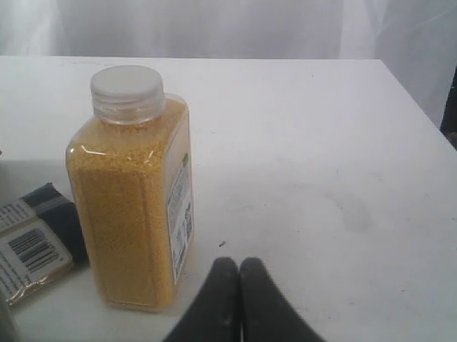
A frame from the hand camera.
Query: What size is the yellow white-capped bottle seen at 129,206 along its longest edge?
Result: 16.5 cm
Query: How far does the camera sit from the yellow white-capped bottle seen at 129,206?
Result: 24.5 cm
